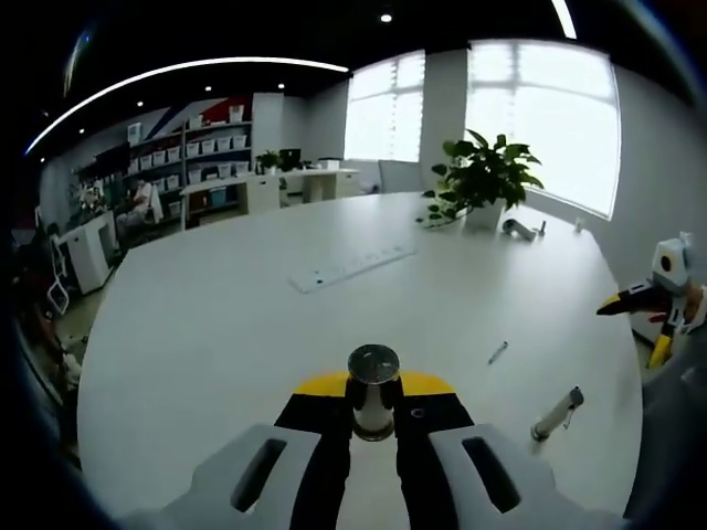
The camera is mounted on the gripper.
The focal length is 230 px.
Estimate the camera's range to point (372, 169). I need it in m. 3.49 metres
Which sits in front relative to the camera, point (301, 116) or point (223, 151)? point (223, 151)
Given point (386, 110) and point (324, 159), return the one closer to the camera. point (386, 110)
Estimate the camera's range to point (197, 262). I need it in m. 0.43 metres
